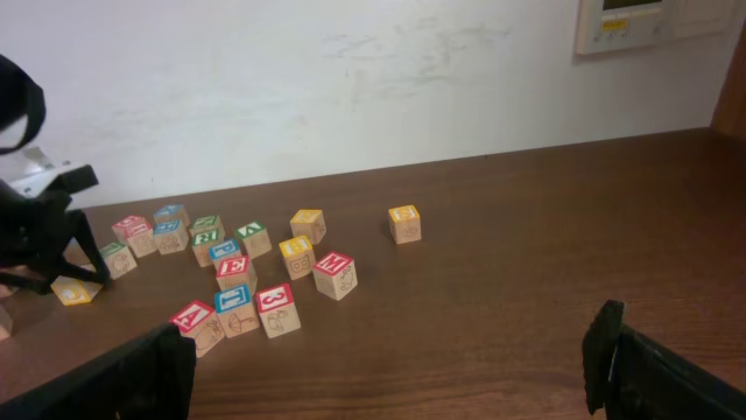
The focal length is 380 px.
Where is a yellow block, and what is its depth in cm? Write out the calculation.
Position in the image: (296, 245)
Edge pixels: (282, 250), (309, 242)
Span in the image = √((309 - 282)² + (250 - 242)²) = 28 px
Actual span ≈ 2.9 cm
Distance = focal length × actual span / span in the image = 380 × 2.9 / 28 = 39.4 cm
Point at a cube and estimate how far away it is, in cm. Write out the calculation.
Position in the image: (234, 308)
Edge pixels: (229, 290), (243, 333)
Span in the image = √((243 - 229)² + (333 - 290)²) = 45 px
Actual span ≈ 4.1 cm
Distance = focal length × actual span / span in the image = 380 × 4.1 / 45 = 34.6 cm
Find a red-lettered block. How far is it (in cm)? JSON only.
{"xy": [237, 273], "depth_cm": 37.1}
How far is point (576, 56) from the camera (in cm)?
55.9
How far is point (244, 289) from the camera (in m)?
0.346
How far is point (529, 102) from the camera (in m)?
0.589
